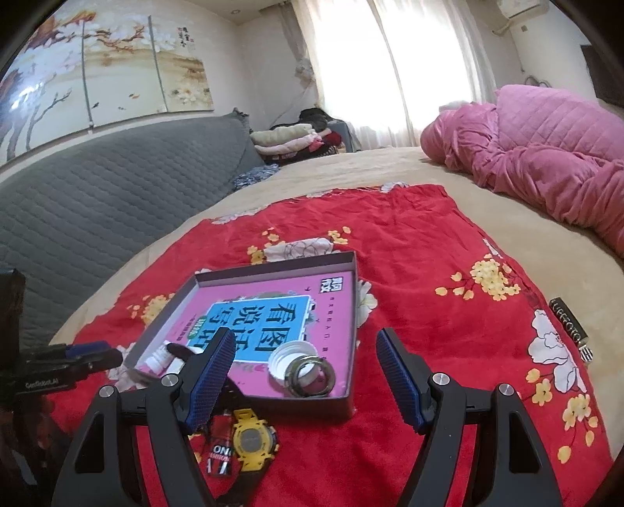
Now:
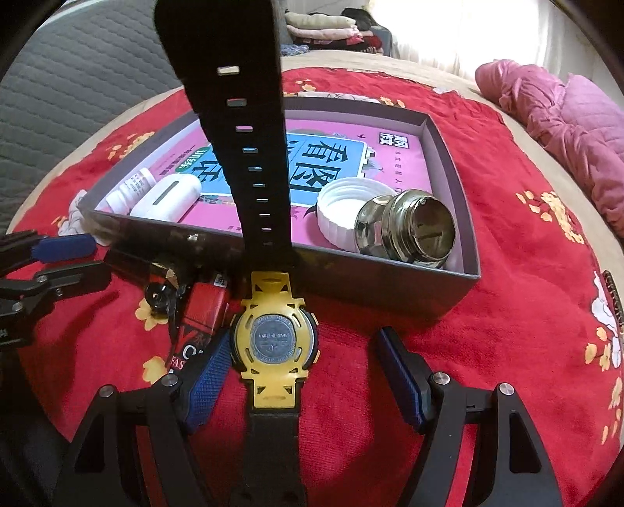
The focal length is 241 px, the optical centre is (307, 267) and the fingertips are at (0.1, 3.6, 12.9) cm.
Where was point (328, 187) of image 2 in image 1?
[275, 353]
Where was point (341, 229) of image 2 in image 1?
[280, 379]
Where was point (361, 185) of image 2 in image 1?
[294, 346]
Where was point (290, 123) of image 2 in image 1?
[259, 287]
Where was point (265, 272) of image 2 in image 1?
[240, 409]
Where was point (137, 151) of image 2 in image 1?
[158, 320]
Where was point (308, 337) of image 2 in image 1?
[268, 438]
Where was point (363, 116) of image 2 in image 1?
[310, 268]
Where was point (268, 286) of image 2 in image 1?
[243, 416]
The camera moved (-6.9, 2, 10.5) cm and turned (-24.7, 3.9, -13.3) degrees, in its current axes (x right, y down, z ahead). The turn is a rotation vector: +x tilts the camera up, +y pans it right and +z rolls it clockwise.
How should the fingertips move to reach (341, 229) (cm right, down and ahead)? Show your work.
Same point in image 1: (280, 379)
Lens distortion: small
Corrected for the turn = (280, 379) rotated by (24.7, -3.9, 13.3) degrees = (255, 259)
Disparity in x = 255 - 341 = -86 px
Pixels from centre = 255 - 307 = -52 px
Depth = (focal length * move right - pixels from centre * move ahead) / disparity = (241 * (-6.9) - (-52) * 10.5) / (-86) = (-1662.9 - (-546)) / (-86) = -1116.9 / (-86) = 13.0 cm
Right of the camera = (x - centre x) * depth / focal length = (341 - 307) * 13.0 / 241 = 1.8 cm
Down from the camera = (y - centre y) * depth / focal length = (229 - 267) * 13.0 / 241 = -2.0 cm
Offset = (right, down, depth) - fingertips = (1.8, -2.0, 13.0) - (0.1, 3.6, 12.9) = (1.7, -5.6, 0.1) cm
Between the fingers? no
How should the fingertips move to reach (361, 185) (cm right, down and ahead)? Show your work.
Same point in image 1: (294, 346)
Lens distortion: small
Corrected for the turn = (294, 346) rotated by (24.7, -3.9, 13.3) degrees = (273, 234)
Disparity in x = 273 - 361 = -88 px
Pixels from centre = 273 - 307 = -34 px
Depth = (focal length * move right - pixels from centre * move ahead) / disparity = (241 * (-6.9) - (-34) * 10.5) / (-88) = (-1662.9 - (-357)) / (-88) = -1305.9 / (-88) = 14.8 cm
Right of the camera ≈ 3.5 cm
Down from the camera ≈ -5.3 cm
Offset = (right, down, depth) - fingertips = (3.5, -5.3, 14.8) - (0.1, 3.6, 12.9) = (3.4, -8.9, 1.9) cm
Between the fingers? no
